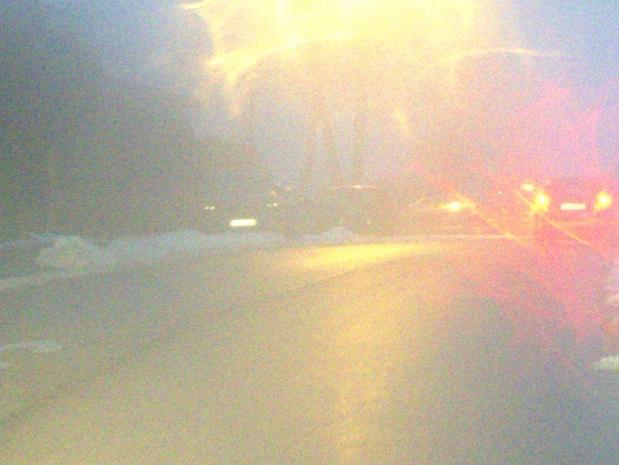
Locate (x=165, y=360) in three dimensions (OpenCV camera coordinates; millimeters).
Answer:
(-1007, 887, 16838)

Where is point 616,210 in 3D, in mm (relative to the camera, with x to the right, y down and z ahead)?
(6262, -446, 48771)

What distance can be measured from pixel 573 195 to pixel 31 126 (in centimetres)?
1119

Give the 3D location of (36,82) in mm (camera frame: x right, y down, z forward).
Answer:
(-5294, -2891, 46645)

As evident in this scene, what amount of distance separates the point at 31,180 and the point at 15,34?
5190 millimetres

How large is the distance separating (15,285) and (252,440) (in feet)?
49.1

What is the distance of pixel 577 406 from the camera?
13.6 m

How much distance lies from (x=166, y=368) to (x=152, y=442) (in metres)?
4.41

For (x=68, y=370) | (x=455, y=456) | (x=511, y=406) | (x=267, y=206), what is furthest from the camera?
(x=267, y=206)

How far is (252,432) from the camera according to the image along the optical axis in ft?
42.3

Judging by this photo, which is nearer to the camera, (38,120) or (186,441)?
(186,441)

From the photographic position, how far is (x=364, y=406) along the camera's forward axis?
551 inches

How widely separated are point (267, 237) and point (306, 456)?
127 ft

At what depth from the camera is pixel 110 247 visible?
33128 mm

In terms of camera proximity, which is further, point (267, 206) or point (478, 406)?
point (267, 206)

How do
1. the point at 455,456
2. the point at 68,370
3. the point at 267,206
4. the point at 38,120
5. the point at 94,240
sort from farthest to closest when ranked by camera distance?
the point at 267,206 > the point at 38,120 > the point at 94,240 > the point at 68,370 > the point at 455,456

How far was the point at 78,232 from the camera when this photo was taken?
33741mm

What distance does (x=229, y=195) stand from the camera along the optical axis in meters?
50.8

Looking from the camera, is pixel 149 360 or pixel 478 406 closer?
pixel 478 406

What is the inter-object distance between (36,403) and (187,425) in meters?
1.59

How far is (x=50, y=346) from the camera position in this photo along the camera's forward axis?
1789 cm

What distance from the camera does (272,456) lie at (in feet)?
38.4

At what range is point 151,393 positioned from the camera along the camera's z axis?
14443 mm
